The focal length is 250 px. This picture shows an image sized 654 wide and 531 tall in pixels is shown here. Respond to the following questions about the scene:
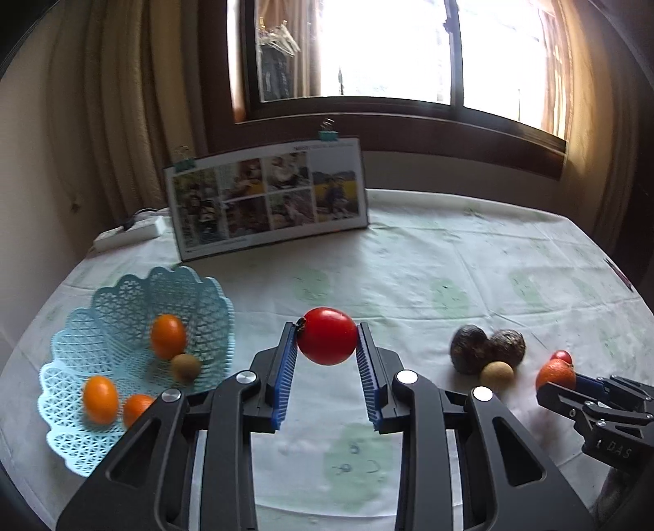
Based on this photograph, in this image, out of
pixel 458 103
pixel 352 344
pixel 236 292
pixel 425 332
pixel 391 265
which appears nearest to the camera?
pixel 352 344

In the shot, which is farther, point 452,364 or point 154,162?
point 154,162

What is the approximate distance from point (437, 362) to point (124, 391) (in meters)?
0.28

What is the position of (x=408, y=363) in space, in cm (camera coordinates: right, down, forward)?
(7.0, 8.0, 19.1)

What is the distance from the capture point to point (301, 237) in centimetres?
36.7

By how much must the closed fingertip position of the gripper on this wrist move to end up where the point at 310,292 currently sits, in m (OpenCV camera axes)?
(-0.015, -0.008, 0.139)

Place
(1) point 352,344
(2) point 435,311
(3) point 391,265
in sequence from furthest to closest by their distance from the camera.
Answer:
(3) point 391,265, (2) point 435,311, (1) point 352,344

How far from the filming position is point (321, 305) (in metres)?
0.25

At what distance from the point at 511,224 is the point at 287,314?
450mm

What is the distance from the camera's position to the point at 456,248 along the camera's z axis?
32.6cm

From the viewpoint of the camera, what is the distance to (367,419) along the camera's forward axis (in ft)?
0.50

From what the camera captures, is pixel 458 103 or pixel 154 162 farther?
pixel 458 103

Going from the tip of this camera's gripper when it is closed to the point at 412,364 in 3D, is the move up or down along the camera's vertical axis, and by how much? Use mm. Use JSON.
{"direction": "down", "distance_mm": 46}

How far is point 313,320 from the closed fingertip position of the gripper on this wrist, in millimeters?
20

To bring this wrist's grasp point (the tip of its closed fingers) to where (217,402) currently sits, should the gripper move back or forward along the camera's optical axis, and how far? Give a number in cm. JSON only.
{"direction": "back", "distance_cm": 6.8}

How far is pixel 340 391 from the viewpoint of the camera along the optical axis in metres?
0.17

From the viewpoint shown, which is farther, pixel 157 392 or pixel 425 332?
pixel 425 332

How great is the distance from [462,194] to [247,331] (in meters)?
0.75

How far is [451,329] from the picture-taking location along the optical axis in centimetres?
21.6

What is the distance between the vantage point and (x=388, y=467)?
0.401 ft

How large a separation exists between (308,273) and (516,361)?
24.2 centimetres

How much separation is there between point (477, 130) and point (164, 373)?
2.963 ft

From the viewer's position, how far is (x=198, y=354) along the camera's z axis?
0.19m

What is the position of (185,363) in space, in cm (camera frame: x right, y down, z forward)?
(-11.0, 7.6, 16.7)

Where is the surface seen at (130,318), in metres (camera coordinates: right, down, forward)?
(-0.211, 0.055, 0.209)

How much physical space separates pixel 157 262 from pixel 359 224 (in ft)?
1.07

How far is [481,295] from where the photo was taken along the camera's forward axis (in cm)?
24.7
